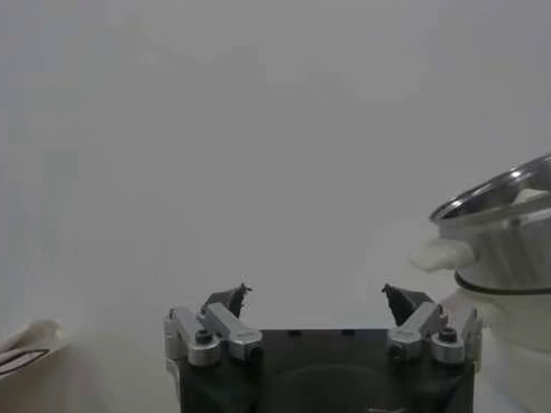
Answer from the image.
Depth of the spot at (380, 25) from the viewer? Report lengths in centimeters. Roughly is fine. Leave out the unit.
58
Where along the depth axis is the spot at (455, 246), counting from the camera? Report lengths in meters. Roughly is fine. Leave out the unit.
0.35
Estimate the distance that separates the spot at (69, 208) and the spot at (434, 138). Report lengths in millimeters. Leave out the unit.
649
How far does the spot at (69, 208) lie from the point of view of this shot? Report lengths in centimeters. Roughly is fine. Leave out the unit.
69
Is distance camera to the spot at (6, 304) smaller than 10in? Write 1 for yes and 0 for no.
0
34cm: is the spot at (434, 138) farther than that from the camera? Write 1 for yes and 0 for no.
1
